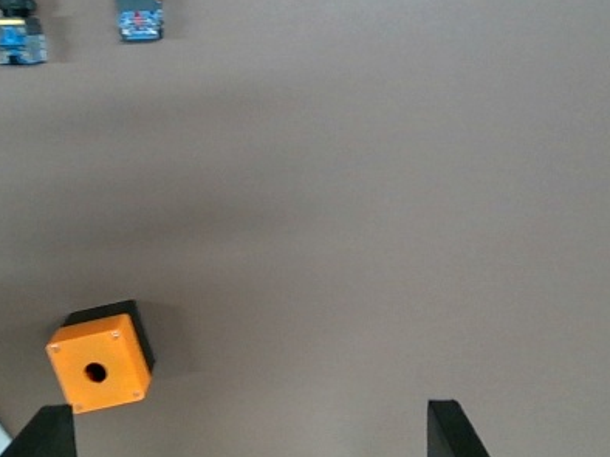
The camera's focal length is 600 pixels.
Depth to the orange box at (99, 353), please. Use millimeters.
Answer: 557 mm.
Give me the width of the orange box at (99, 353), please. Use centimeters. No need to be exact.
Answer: 9 cm.
